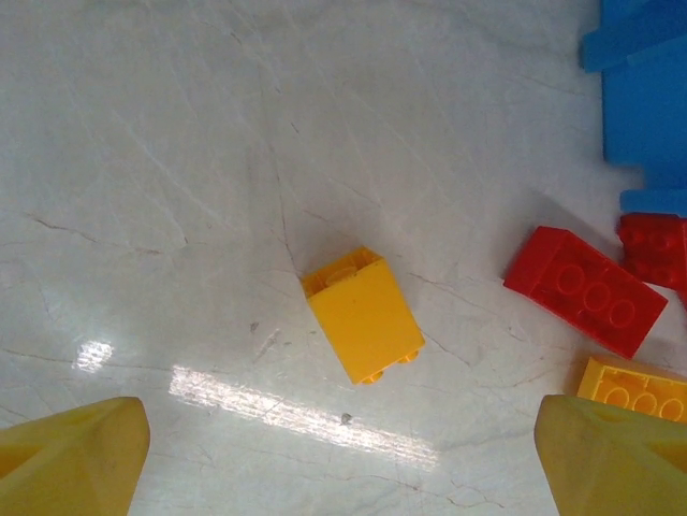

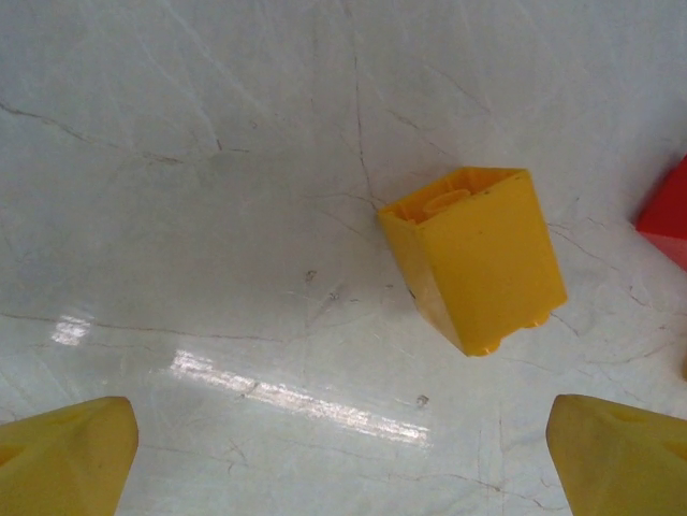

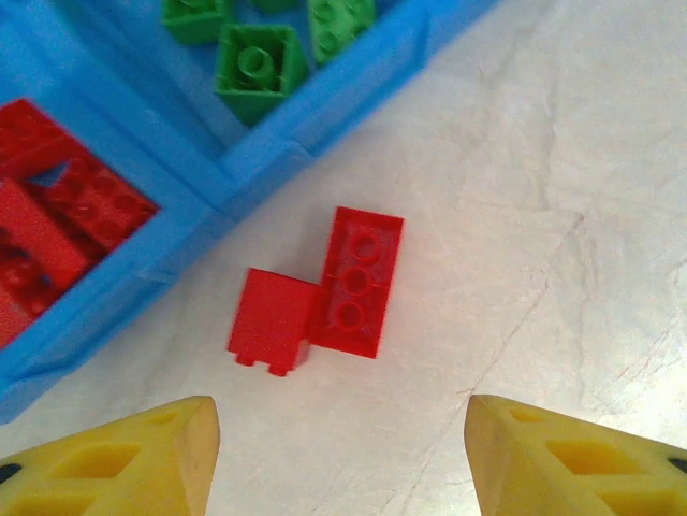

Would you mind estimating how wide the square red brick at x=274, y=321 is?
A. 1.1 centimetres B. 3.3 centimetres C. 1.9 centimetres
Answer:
B
